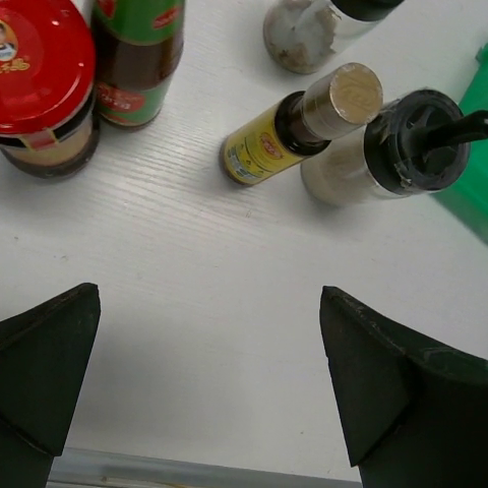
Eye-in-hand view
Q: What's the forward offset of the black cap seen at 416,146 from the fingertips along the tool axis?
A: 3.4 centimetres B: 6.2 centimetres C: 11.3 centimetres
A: C: 11.3 centimetres
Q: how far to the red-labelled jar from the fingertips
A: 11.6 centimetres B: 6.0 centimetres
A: A: 11.6 centimetres
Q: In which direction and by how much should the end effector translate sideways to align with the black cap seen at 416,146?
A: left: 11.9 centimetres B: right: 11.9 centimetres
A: B: right: 11.9 centimetres
